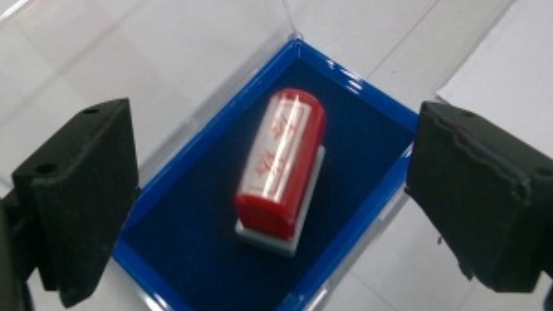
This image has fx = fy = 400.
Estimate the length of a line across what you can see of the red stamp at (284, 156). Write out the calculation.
True size ≈ 5.9 cm
Edges: (259, 242), (304, 93)
Apparent size = √((304 - 259)² + (242 - 93)²) = 156 px
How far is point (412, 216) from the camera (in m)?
0.174
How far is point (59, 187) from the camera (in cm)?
7.2
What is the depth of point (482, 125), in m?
0.092
